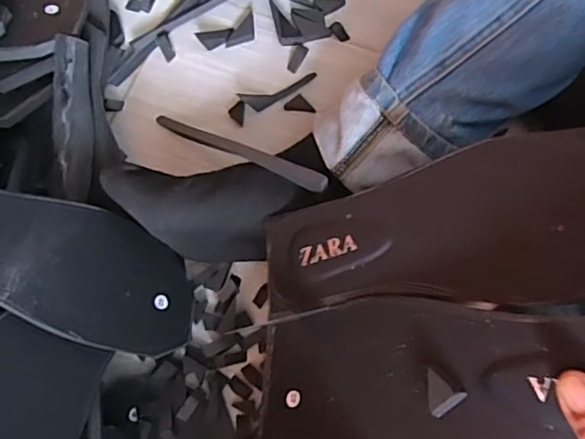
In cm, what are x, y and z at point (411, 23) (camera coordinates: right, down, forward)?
(9.4, -15.5, 43.4)

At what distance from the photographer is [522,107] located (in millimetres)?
425

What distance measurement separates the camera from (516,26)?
15.40 inches

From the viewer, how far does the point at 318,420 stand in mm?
357

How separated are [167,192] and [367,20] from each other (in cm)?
26.5

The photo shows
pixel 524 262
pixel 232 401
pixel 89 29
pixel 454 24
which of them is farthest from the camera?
pixel 89 29

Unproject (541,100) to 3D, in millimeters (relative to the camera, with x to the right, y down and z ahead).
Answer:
(196, -93, 427)

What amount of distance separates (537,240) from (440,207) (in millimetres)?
63

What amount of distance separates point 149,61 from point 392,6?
241 millimetres

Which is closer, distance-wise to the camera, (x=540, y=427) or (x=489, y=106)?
(x=540, y=427)

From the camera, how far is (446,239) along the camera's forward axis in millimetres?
340

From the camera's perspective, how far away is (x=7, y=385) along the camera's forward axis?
14.22 inches

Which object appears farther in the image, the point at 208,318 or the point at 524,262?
the point at 208,318

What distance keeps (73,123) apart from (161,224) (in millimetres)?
125

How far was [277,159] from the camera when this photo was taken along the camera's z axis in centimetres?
43.1

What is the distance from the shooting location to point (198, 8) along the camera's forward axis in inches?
21.27

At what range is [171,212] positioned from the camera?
41.7 cm

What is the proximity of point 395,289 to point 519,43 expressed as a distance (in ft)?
0.671

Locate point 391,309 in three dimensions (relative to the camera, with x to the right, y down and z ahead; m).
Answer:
(0.061, 0.056, 0.341)

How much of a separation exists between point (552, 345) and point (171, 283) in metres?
0.287

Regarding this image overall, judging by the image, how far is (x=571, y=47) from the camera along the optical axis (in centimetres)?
39.9

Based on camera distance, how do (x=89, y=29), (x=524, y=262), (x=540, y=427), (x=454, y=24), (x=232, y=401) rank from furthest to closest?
(x=89, y=29), (x=232, y=401), (x=454, y=24), (x=524, y=262), (x=540, y=427)

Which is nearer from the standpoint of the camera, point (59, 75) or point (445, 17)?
point (445, 17)
